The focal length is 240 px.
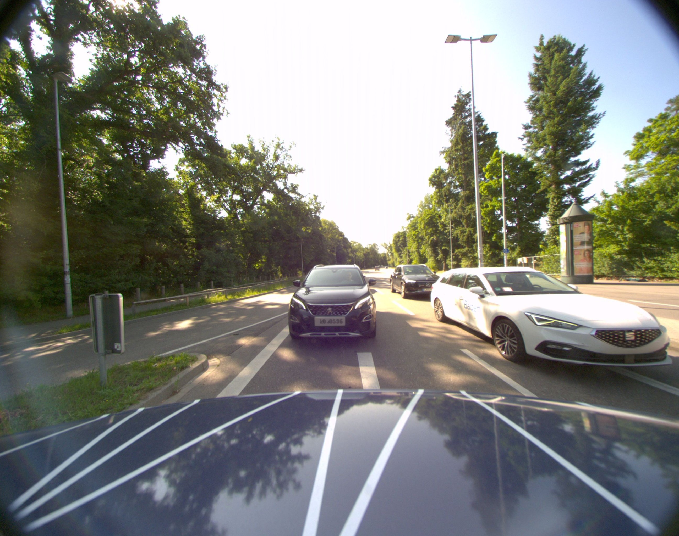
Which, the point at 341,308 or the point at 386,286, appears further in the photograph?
the point at 386,286

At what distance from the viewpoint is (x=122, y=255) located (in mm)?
13013

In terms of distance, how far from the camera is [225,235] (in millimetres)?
22874

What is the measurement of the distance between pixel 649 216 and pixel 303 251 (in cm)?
4316

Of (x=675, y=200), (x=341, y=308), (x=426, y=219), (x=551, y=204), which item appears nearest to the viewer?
(x=341, y=308)

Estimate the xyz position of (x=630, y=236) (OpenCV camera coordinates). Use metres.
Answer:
(19.18, -2.22, 15.78)

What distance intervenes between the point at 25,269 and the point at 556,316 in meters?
17.6

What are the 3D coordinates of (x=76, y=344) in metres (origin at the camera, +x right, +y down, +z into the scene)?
(-7.40, 2.05, 6.67)

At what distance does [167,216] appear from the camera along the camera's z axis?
17.4 metres

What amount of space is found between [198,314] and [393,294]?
9.73 m

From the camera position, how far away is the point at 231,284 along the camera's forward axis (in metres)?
24.8

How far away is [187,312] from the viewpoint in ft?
34.4

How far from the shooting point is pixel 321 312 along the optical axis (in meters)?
4.27

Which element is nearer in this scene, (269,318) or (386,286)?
(269,318)

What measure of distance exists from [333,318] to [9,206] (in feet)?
48.0

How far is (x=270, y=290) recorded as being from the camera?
18901mm

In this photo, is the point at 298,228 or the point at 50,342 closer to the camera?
the point at 50,342

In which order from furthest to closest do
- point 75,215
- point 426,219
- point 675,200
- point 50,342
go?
point 426,219, point 675,200, point 75,215, point 50,342

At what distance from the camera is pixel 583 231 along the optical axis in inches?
591

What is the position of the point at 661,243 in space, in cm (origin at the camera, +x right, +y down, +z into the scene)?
(1976, -166, 1467)

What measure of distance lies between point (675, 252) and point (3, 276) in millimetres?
34685

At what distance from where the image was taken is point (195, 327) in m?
7.81

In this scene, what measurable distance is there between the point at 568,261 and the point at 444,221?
31117 millimetres
